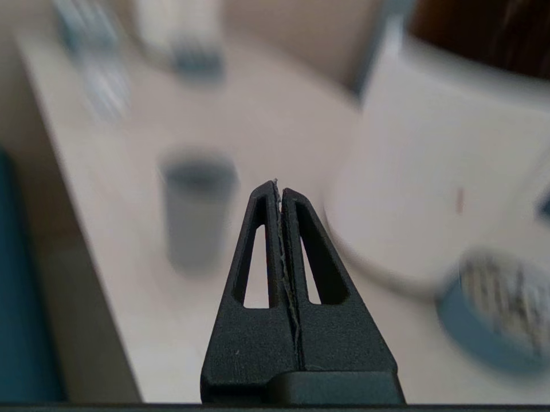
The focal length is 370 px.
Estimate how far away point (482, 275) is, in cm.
40.5
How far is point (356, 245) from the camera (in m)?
0.433
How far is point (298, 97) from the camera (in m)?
0.890
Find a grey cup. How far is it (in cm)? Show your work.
Pixel: (199, 176)
Edge pixels: (198, 155), (205, 269)
Size in the image = √((205 − 198)² + (269 − 155)²) = 114 px
Real size ≈ 12.5 cm
Distance from the camera = focal length × real size ÷ size in the image = 370 × 12.5 ÷ 114 = 40.6 cm
